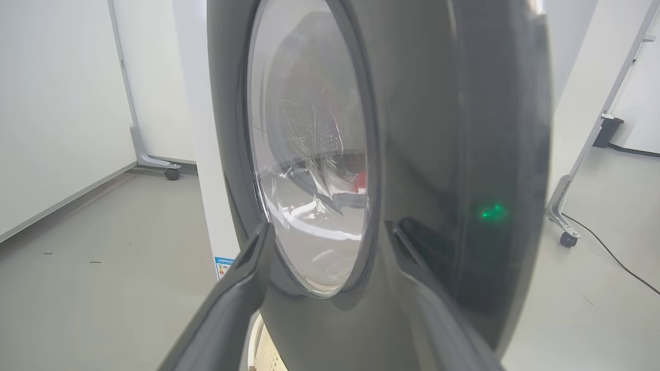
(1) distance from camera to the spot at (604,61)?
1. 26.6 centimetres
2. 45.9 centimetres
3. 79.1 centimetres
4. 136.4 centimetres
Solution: 3. 79.1 centimetres
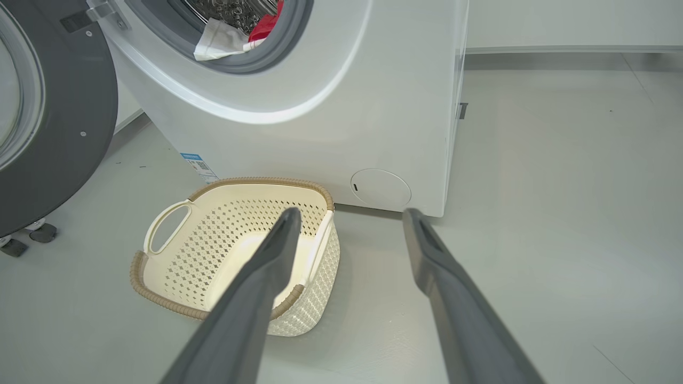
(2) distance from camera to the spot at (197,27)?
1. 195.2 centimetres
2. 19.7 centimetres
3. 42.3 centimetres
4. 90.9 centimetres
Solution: 3. 42.3 centimetres
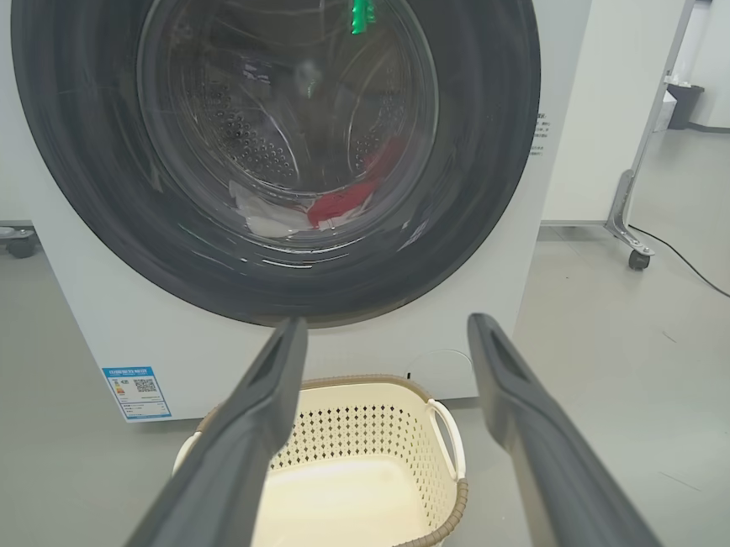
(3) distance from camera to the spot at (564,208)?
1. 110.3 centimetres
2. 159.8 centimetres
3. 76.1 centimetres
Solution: 1. 110.3 centimetres
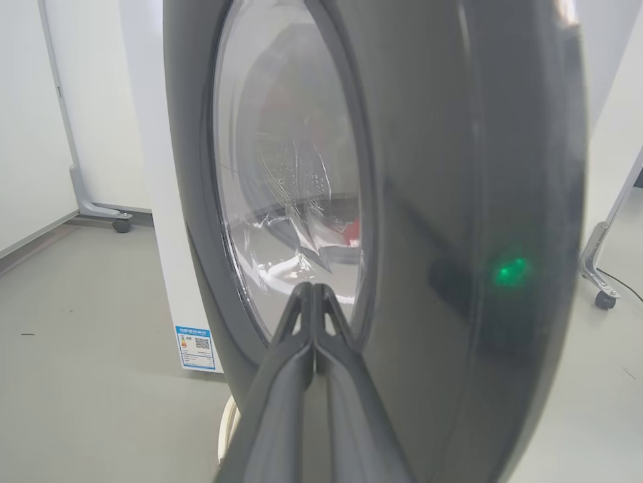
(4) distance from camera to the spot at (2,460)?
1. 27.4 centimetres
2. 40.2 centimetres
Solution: 2. 40.2 centimetres
